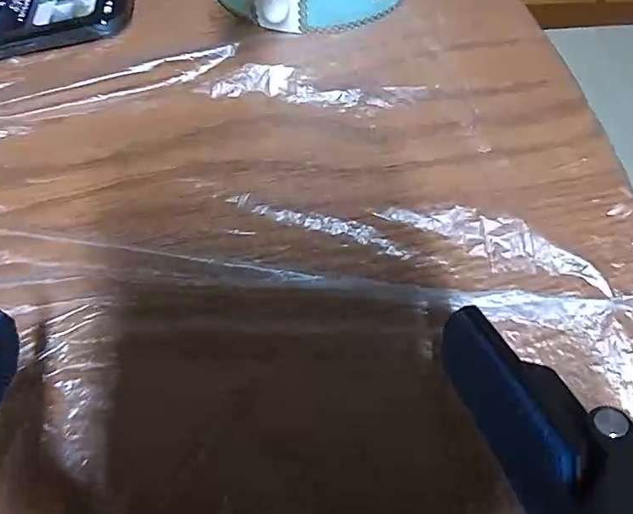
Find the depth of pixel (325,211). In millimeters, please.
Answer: 139 mm
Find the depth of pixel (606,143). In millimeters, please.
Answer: 151 mm
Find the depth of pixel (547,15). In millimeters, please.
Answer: 1256 mm
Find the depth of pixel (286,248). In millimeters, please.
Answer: 135 mm
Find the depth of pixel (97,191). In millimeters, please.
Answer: 141 mm
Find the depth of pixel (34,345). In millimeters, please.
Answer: 121 mm
